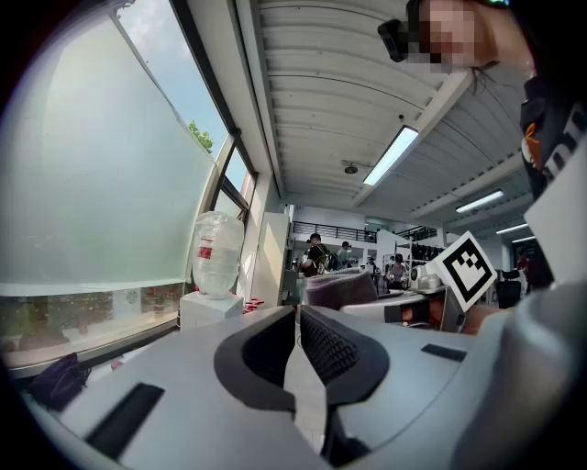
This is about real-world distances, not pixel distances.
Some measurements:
Question: Could you work out the distance between pixel 200,195 and pixel 338,229?
Answer: 11.4 feet

Question: Compute the depth of pixel 212,163 in camera coordinates.
Answer: 4.1 feet

Question: I need to know: is pixel 200,195 nearer the camera than pixel 235,177 is? Yes or no?
Answer: yes

